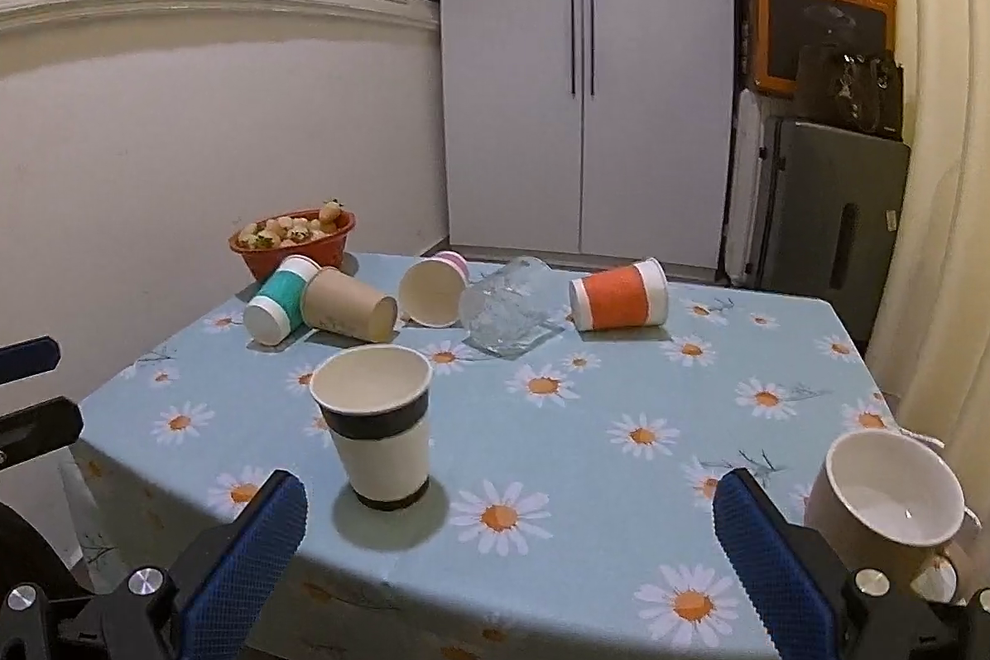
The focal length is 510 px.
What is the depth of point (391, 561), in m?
0.279
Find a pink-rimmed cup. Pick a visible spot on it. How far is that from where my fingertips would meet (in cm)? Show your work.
Where the fingertips would meet: pixel (510, 478), depth ~ 12.9 cm
Pink-rimmed cup: pixel (432, 288), depth ~ 53.1 cm
Ahead = object depth - fingertip depth = 53.1 - 12.9 = 40.2 cm
Right of the fingertips ~ -7.8 cm
Down from the fingertips ~ -8.8 cm
Distance = sqrt(ahead**2 + right**2 + down**2) = sqrt(40.2**2 + (-7.8)**2 + (-8.8)**2) = 41.9 cm
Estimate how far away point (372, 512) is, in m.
0.315
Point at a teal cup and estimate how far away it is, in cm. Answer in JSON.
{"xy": [277, 302], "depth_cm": 49.6}
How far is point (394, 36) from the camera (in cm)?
135.4
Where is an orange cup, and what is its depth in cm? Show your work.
Pixel: (618, 294)
Edges: (571, 302), (667, 291)
Size in the image = sqrt((667 - 571)**2 + (302 - 291)**2) = 97 px
Physical size ~ 9.8 cm
Distance from the camera = focal length * physical size / size in the image = 510 * 9.8 / 97 = 51.5 cm
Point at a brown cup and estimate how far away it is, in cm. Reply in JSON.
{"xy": [349, 302], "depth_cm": 49.4}
